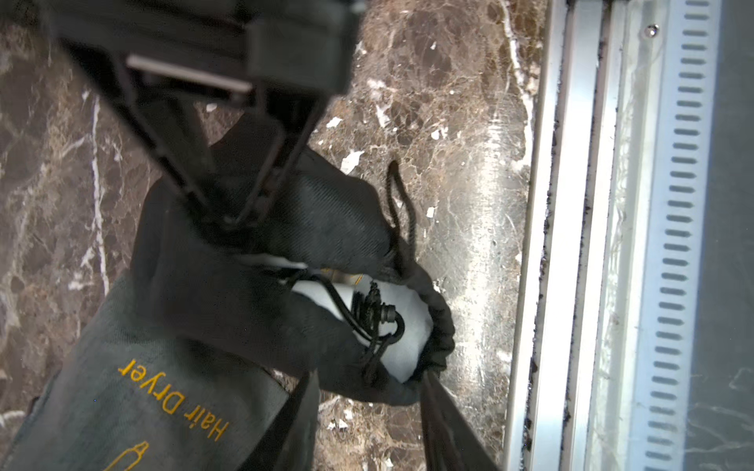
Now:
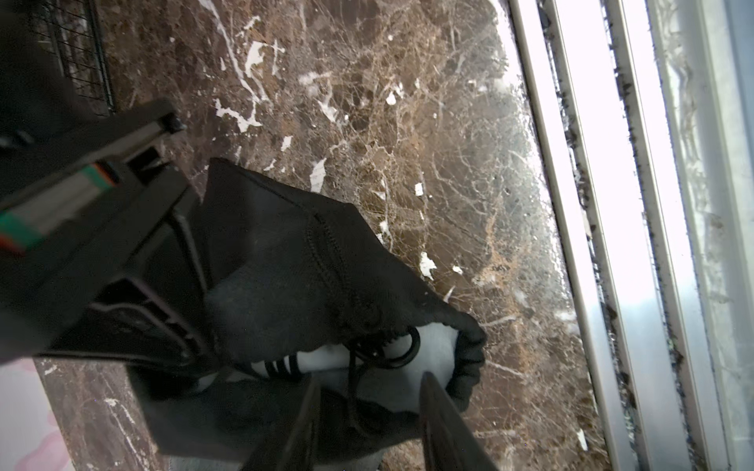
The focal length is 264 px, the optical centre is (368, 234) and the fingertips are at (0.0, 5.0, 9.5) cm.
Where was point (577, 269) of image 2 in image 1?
[522, 323]
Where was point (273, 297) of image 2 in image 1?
[339, 212]
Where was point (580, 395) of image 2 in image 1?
[494, 426]
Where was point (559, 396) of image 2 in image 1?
[478, 423]
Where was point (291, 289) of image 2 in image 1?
[354, 214]
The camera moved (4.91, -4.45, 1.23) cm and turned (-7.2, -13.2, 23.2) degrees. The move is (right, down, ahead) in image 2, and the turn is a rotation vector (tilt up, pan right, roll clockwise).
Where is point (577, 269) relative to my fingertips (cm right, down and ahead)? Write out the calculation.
Same point in image 1: (522, 323)
Lens distortion: small, but non-square pixels can throw off triangulation
Depth by eye ≈ 17.6 cm
Right of the camera ≈ 14.0 cm
Down from the camera ≈ 2.1 cm
Offset = (right, down, depth) - fingertips = (14.0, 2.1, 17.6) - (0.0, 5.0, 9.5) = (14.0, -2.9, 8.1) cm
Is that point where the fingertips would close? no
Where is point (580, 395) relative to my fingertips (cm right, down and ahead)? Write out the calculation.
Same point in image 1: (494, 426)
Lens distortion: small
With the camera's turn undone = (494, 426) rotated by (7.2, 13.2, -23.2) degrees = (636, 327)
Parallax in y = 327 - 395 = -68 px
Pixels from centre = 327 - 234 = 93 px
Depth = (focal length × move down - pixels from centre × move ahead) / parallax = (264 × (-4.45) - 93 × 1.23) / (-68) = (-1174.8 - 114.39) / (-68) = -1289.19 / (-68) = 19.0 cm
Right of the camera ≈ 15.4 cm
Down from the camera ≈ 10.9 cm
Offset = (right, down, depth) - fingertips = (15.4, 10.9, 19.0) - (0.0, 5.0, 9.5) = (15.4, 5.9, 9.5) cm
Is that point where the fingertips would close? no
